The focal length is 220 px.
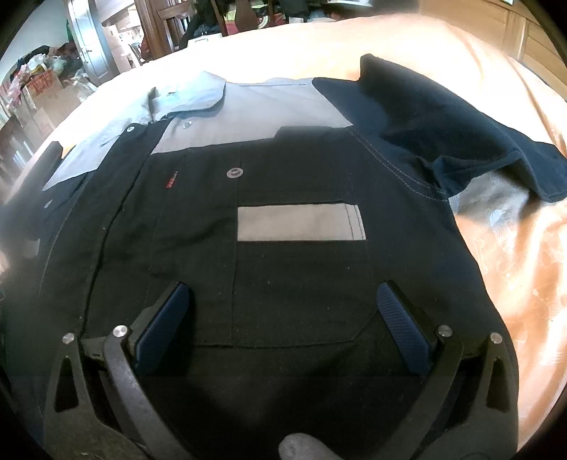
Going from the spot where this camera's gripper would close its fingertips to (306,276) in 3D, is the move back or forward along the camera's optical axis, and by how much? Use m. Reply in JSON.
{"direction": "back", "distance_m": 0.026}

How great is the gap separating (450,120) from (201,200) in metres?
0.173

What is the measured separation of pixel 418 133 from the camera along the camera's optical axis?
0.124 m

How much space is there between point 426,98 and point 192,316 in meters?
0.203

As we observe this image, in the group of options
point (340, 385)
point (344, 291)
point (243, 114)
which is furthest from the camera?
point (243, 114)

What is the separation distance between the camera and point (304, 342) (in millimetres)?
86

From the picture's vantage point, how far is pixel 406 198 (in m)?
0.121

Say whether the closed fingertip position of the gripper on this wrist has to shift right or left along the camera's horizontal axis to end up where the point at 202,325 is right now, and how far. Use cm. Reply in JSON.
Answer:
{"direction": "left", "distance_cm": 4.0}

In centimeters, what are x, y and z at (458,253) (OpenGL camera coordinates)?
(10.5, -1.9, -9.6)

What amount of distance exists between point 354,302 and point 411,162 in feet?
0.344

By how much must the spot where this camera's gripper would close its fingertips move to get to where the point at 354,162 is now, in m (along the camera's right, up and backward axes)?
(0.050, 0.079, -0.014)

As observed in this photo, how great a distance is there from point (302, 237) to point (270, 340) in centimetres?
5.6

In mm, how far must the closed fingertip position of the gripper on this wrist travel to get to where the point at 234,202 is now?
57

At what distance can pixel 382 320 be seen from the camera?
89 mm

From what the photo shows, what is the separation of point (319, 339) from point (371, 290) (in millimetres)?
35

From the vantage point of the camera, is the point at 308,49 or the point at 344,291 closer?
the point at 344,291

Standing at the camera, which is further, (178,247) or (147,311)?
(178,247)

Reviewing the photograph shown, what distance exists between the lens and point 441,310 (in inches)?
3.24

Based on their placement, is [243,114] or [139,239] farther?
[243,114]

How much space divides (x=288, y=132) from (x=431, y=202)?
12.2cm

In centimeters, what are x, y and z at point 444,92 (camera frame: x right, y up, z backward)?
(11.4, 9.1, -9.8)

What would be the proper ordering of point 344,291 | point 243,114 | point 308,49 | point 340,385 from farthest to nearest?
1. point 308,49
2. point 243,114
3. point 344,291
4. point 340,385

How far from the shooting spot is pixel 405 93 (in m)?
0.130

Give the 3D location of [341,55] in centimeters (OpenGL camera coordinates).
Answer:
(10.2, 28.8, -28.4)

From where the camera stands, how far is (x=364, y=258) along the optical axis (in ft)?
0.345

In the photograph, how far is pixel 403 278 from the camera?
0.096 meters

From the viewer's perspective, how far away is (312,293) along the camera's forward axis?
0.098m
